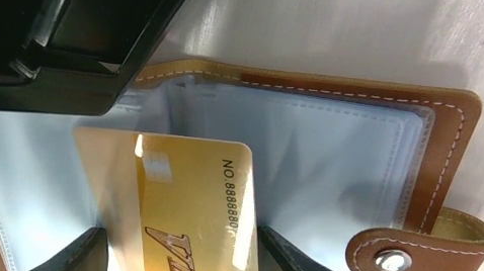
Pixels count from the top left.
To reach the card holder seen at (339, 132), the hand has to go right.
The horizontal offset in the image from the tool tip to the orange-tan credit card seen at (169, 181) is 0.3 centimetres to the left.
The fingertips would draw even with the card holder seen at (339, 132) after a forward move of 0.6 centimetres.
